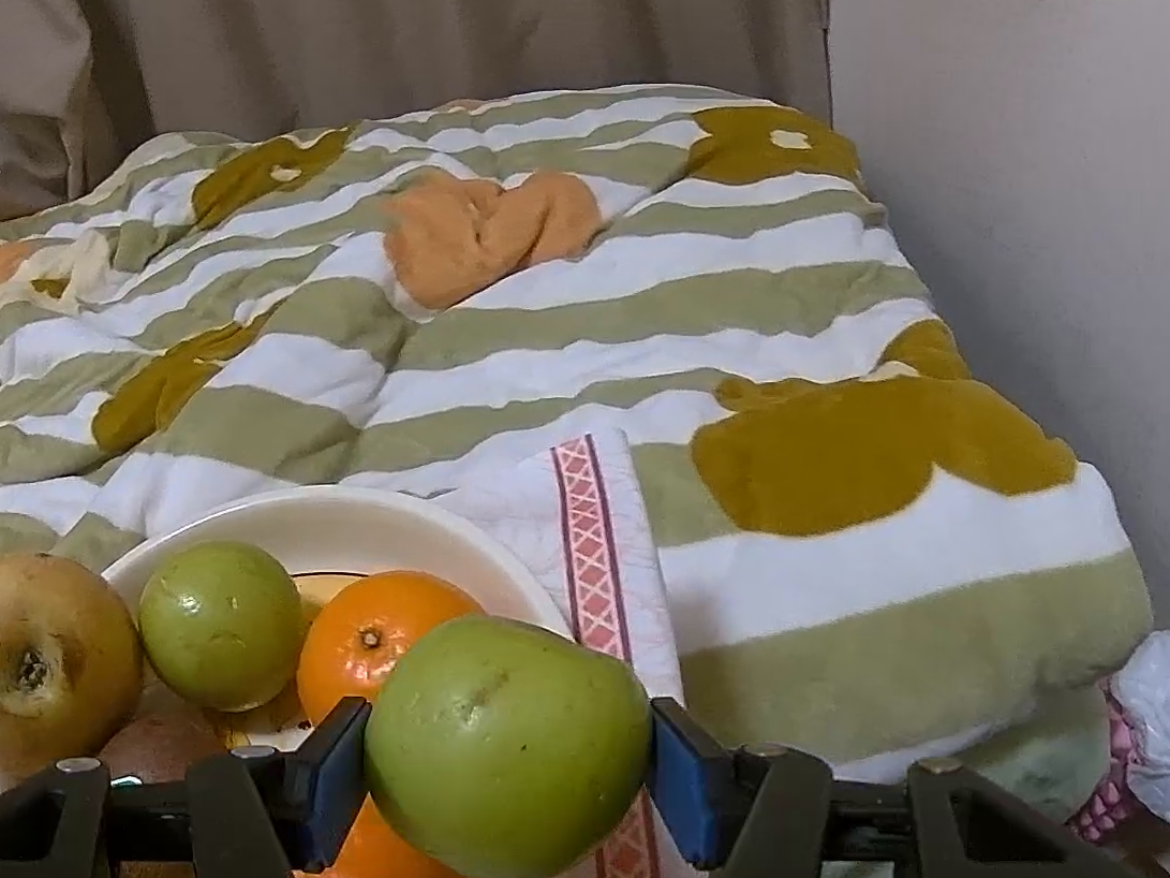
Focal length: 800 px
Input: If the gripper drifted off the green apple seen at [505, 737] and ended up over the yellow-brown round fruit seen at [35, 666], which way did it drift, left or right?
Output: left
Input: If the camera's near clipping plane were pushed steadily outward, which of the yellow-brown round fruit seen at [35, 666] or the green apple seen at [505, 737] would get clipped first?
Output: the green apple
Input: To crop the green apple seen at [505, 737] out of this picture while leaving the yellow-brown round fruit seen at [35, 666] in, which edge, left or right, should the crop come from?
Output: right
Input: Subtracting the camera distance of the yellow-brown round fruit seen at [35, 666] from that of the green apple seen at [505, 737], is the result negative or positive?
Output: negative
